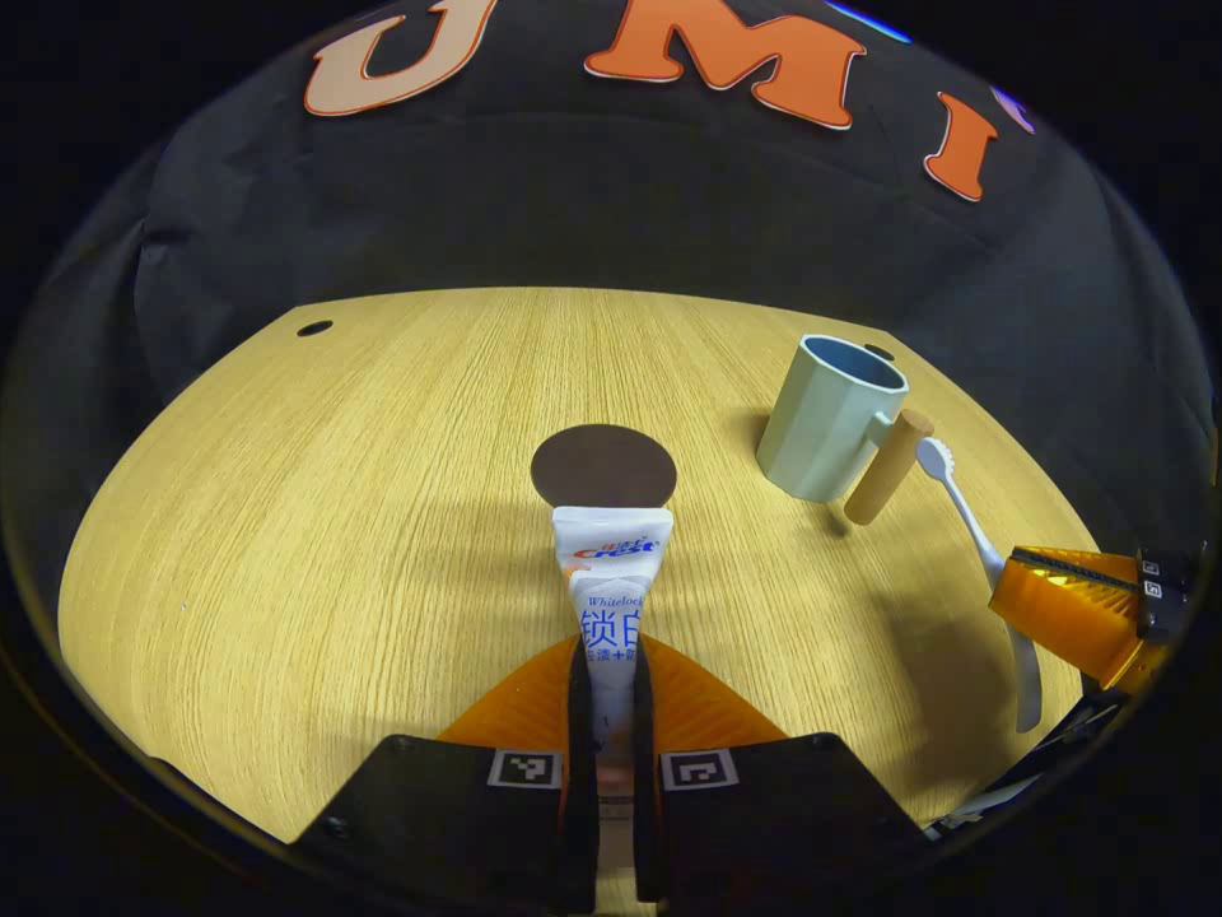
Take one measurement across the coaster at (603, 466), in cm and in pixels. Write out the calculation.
Real size ≈ 10.3 cm
Edges: (531, 466), (675, 466)
Size in pixels = 675 - 531 = 144 px
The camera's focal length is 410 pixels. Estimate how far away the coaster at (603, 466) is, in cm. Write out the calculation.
Distance from the camera = focal length × real size / size in pixels = 410 × 10.3 / 144 = 29.3 cm
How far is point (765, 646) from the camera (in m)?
0.187
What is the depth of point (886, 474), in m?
0.205
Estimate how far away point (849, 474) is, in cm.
25.5
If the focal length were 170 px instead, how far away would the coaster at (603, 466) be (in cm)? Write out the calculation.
Distance from the camera = focal length × real size / size in pixels = 170 × 10.3 / 144 = 12.2 cm
